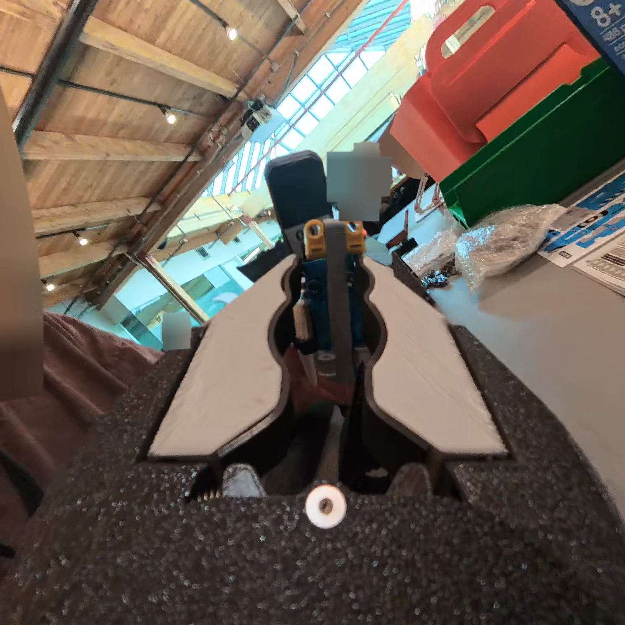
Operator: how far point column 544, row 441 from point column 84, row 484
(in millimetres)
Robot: 84 mm.
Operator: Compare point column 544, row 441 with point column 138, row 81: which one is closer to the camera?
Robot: Point column 544, row 441.
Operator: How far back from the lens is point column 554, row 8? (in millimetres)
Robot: 501 mm.
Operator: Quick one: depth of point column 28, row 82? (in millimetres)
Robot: 2581 mm.
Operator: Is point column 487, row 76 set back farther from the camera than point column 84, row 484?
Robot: Yes.
